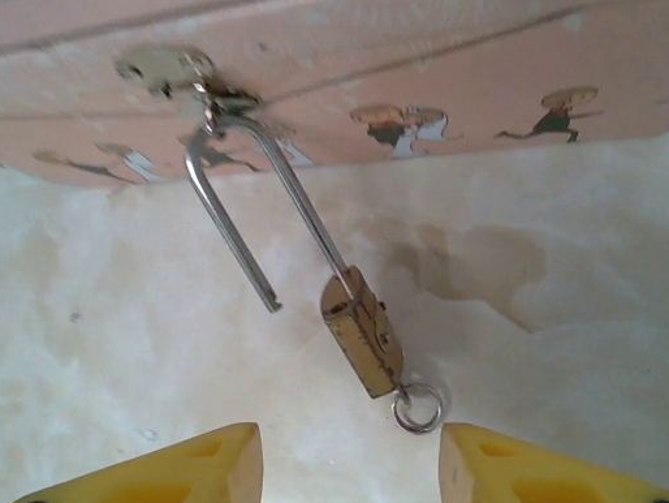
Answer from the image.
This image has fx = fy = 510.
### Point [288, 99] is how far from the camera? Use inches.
5.0 inches

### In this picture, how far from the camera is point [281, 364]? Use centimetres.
17.1 centimetres

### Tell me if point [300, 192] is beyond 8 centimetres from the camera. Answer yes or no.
yes

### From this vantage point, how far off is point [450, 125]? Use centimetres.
14.1 centimetres

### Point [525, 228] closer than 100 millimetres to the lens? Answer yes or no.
no

